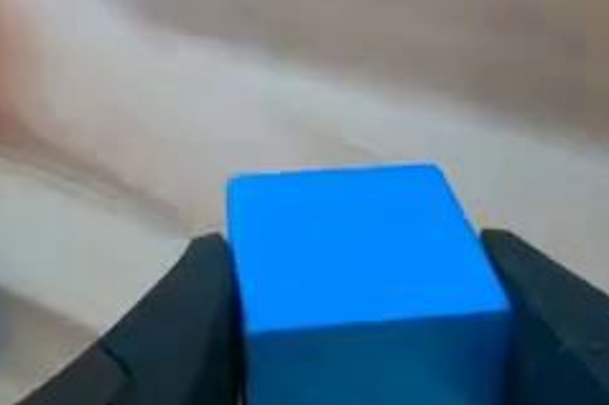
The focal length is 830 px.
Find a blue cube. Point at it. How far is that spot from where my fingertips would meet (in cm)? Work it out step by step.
Where the fingertips would meet: at (354, 271), depth ≈ 10.9 cm
Blue cube: at (363, 332), depth ≈ 8.5 cm
Ahead = object depth - fingertip depth = 8.5 - 10.9 = -2.4 cm
Right of the fingertips ≈ -0.2 cm
Down from the fingertips ≈ 0.2 cm
Total distance = √(ahead² + right² + down²) = √((-2.4)² + (-0.2)² + 0.2²) = 2.4 cm
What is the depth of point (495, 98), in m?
0.152
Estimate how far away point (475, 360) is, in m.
0.089
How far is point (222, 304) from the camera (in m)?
0.086
